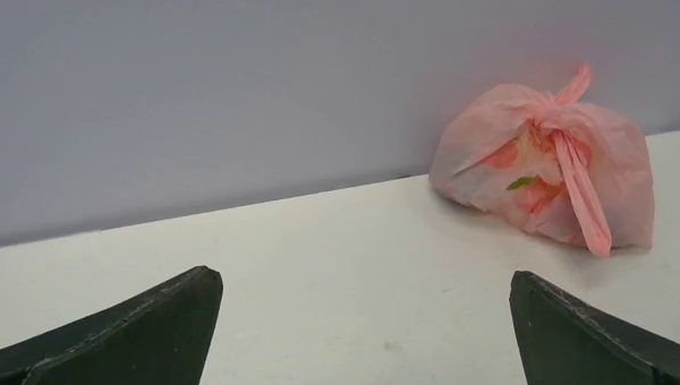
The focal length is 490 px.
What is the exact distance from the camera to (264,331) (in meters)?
0.546

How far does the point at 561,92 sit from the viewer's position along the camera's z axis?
65.7 centimetres

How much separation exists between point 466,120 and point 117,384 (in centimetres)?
58.7

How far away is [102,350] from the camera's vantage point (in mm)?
91

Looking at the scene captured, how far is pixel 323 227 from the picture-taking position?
0.660m

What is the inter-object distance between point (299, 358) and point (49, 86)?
0.382 meters

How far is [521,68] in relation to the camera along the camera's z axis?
0.659 metres

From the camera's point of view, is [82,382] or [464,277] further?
[464,277]

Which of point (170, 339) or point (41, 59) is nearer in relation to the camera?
point (170, 339)

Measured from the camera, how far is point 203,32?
53.0cm

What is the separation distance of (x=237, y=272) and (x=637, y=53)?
2.099 feet

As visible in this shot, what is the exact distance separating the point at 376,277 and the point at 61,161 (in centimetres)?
39.0

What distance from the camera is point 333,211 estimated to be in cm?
68.1

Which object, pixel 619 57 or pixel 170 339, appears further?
pixel 619 57

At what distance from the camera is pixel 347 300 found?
0.572 meters

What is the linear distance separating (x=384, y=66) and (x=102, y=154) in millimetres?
350

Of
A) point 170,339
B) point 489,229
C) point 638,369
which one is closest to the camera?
point 638,369

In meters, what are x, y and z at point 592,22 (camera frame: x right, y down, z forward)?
(0.335, -0.226, 0.636)

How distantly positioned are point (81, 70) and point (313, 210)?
0.312 m

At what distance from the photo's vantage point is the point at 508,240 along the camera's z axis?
25.04 inches

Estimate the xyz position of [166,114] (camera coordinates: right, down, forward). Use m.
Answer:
(-0.197, -0.088, 0.583)

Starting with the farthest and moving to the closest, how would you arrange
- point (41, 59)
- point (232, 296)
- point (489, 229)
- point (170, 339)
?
point (489, 229) → point (232, 296) → point (41, 59) → point (170, 339)

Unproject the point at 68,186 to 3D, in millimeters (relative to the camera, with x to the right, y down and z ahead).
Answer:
(-325, -6, 615)
